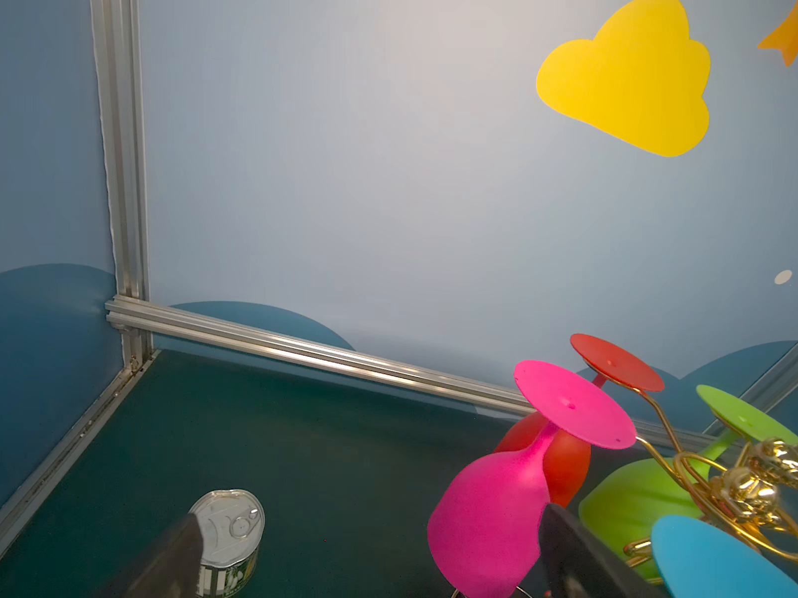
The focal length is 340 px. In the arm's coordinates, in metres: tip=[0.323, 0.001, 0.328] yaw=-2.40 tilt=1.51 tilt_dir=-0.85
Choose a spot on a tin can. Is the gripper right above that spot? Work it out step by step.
Tin can: pixel (230, 514)
Where the gripper would land: below the image
Offset right in the image ≈ -0.060 m
Offset up in the image ≈ 0.147 m
Image right, in the arm's axes = (cos(yaw), sin(yaw)) = (cos(-2.40), sin(-2.40)) = (-0.737, -0.675)
Image up, in the arm's axes = (-sin(yaw), cos(yaw)) = (0.675, -0.737)
Move = offset right × image right + offset up × image up = -0.060 × (-0.737, -0.675) + 0.147 × (0.675, -0.737) = (0.143, -0.068) m
Goal = tip + move = (0.323, 0.001) + (0.143, -0.068) = (0.466, -0.067) m
Distance to move = √(0.143² + (-0.068)²) = 0.158 m
Lined up (within 0.02 m)? 0.158 ≥ 0.02, so no
